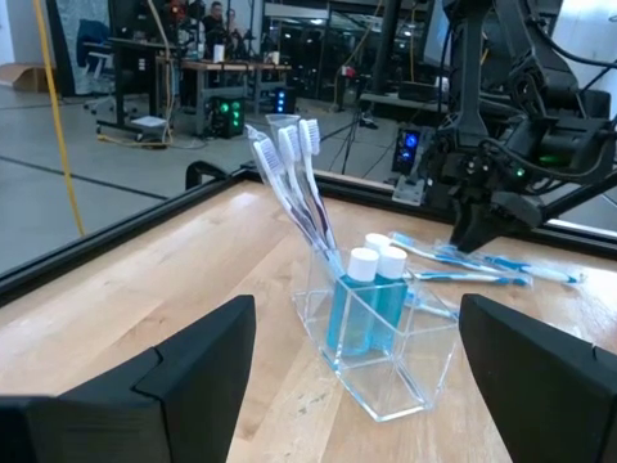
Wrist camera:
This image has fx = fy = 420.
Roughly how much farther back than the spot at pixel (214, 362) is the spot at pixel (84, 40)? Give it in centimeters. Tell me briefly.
by 398 cm
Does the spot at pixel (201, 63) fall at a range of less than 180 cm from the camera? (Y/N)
N
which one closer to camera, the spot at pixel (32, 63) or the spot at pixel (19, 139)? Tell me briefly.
Looks like the spot at pixel (19, 139).
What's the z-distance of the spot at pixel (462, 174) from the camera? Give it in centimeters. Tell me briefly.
That's 55 cm.
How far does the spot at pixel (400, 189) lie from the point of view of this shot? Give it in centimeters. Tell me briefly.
The spot at pixel (400, 189) sits about 73 cm away.
